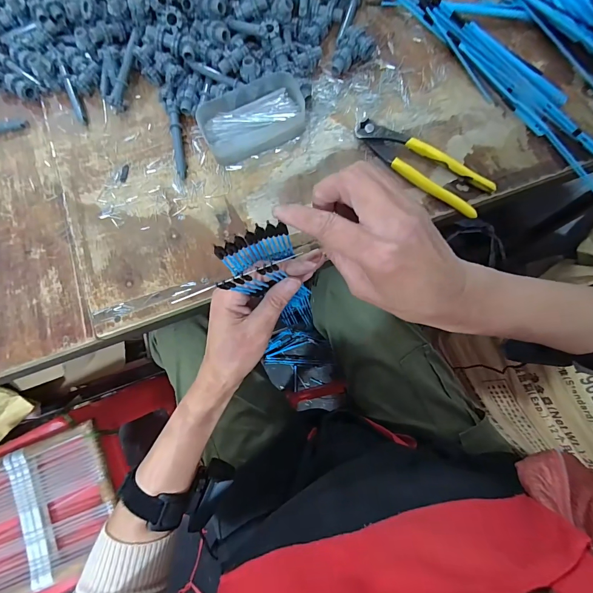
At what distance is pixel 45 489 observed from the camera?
0.631 meters

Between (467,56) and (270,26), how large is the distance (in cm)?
23.6

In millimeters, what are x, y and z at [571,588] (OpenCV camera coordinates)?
(133, 142, 167)

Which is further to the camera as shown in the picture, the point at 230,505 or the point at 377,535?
the point at 230,505

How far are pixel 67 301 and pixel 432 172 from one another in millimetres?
442

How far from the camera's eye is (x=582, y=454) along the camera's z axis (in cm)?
73.8

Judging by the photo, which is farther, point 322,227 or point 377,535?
point 377,535

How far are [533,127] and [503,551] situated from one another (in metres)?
0.428

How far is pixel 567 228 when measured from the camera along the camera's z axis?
34.01 inches

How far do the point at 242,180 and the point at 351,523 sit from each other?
361 mm

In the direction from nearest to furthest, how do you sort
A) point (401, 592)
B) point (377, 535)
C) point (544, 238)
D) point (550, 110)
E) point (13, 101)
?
1. point (401, 592)
2. point (377, 535)
3. point (550, 110)
4. point (13, 101)
5. point (544, 238)

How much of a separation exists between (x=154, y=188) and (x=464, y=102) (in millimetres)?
388

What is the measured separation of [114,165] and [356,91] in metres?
0.311

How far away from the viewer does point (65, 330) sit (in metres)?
0.380

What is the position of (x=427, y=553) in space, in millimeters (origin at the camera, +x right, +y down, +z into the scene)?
(85, 167, 224)

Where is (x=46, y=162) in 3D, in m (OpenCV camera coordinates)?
(-0.309, -0.166, 0.425)

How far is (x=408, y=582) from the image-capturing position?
0.682ft

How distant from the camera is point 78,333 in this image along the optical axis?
0.378 m

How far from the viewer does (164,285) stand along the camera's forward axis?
384 millimetres

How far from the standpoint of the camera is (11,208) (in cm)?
41.5

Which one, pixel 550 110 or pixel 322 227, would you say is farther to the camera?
pixel 550 110

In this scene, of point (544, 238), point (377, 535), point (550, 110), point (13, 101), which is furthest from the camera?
point (544, 238)

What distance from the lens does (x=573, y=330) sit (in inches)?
10.50
